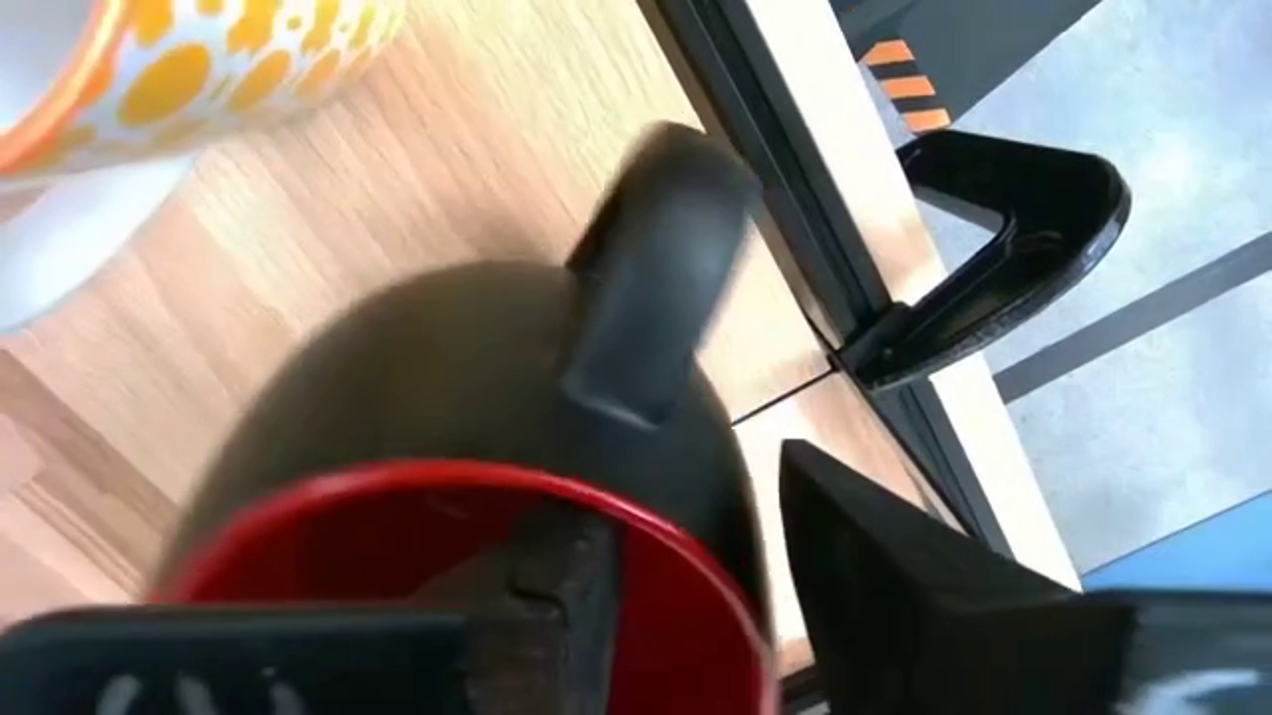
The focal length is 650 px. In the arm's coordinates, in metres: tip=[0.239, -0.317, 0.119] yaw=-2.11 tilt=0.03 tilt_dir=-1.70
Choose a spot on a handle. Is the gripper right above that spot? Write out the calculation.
Handle: pixel (646, 279)
Spot straight below the gripper: (710, 471)
Offset right in the image ≈ -0.011 m
Offset up in the image ≈ 0.034 m
Image right, in the arm's axes = (cos(yaw), sin(yaw)) = (cos(-2.11), sin(-2.11)) = (-0.513, -0.858)
Image up, in the arm's axes = (-sin(yaw), cos(yaw)) = (0.858, -0.513)
Move = offset right × image right + offset up × image up = -0.011 × (-0.513, -0.858) + 0.034 × (0.858, -0.513) = (0.035, -0.008) m
New position = tip + move = (0.239, -0.317) + (0.035, -0.008) = (0.274, -0.325) m
Distance to move = √(0.035² + (-0.008)²) = 0.036 m
Lined up (within 0.02 m)? 0.036 ≥ 0.02, so no
